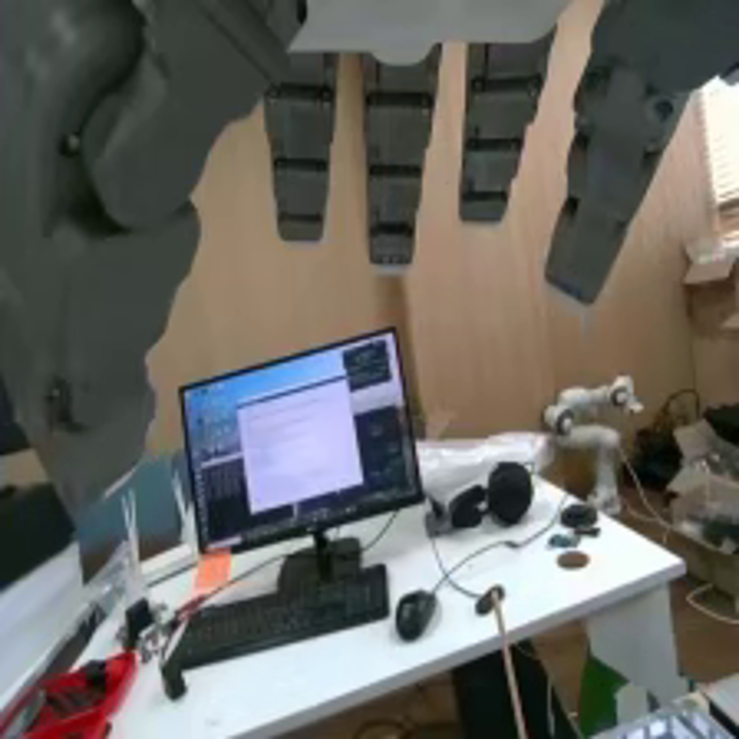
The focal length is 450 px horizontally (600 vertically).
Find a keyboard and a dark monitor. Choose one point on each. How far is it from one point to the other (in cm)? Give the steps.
Keyboard: at (212, 635), depth: about 89.6 cm
Dark monitor: at (315, 443), depth: about 105.6 cm
Difference in the image plane: about 32.5 cm
Depth difference = 105.6 - 89.6 = 16.0 cm
Straight-line distance = sqrt(difference in the image plane^2 + depth difference^2) = sqrt(32.5^2 + 16.0^2) = 36.2 cm
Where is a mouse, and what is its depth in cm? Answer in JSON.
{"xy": [417, 608], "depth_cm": 78.6}
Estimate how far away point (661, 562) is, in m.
0.787
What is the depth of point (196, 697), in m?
0.762
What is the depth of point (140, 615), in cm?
98.1
